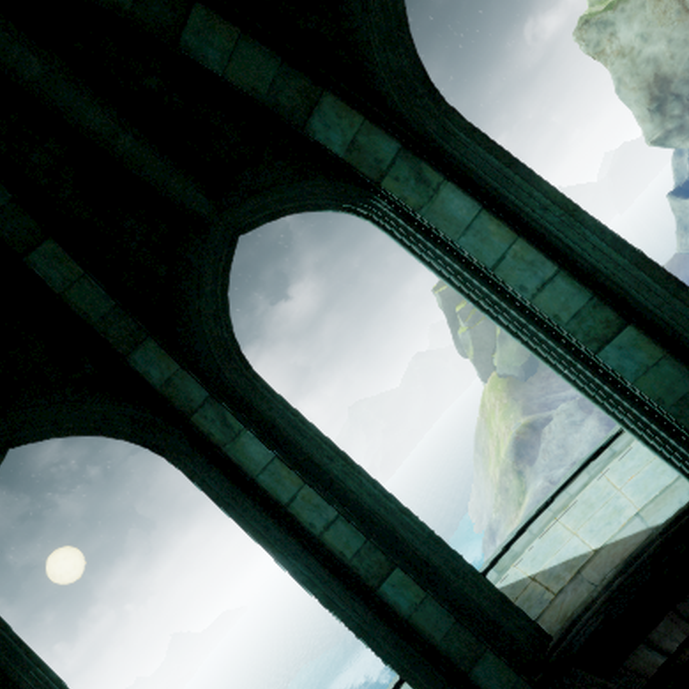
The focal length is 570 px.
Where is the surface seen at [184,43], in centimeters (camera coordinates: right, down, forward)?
(-142, -261, 525)

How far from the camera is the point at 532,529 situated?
9202 mm

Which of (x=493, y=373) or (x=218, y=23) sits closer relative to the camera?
(x=218, y=23)

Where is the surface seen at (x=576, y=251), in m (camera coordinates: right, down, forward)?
(2.12, -0.81, 5.44)

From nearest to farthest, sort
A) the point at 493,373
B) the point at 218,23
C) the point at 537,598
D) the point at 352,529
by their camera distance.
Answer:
1. the point at 218,23
2. the point at 352,529
3. the point at 537,598
4. the point at 493,373

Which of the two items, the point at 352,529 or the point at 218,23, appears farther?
the point at 352,529

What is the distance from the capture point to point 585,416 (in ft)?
170

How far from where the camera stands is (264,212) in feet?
21.5

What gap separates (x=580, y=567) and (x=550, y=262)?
12.7ft

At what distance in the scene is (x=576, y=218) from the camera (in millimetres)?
5479

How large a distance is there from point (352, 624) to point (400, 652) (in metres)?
0.56

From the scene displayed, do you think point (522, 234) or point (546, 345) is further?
point (546, 345)

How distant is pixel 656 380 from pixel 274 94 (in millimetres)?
4372

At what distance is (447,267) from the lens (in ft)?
20.2

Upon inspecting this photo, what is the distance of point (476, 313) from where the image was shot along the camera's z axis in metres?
75.5

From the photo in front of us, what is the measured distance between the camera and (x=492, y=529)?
55.4m

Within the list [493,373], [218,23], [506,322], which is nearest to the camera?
[218,23]

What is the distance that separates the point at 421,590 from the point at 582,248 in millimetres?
3644

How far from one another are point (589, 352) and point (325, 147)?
126 inches

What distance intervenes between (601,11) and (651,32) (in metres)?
4.08

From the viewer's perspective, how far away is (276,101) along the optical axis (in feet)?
18.2

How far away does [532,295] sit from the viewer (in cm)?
552

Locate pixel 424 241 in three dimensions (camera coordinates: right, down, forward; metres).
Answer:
(0.84, -1.05, 6.18)
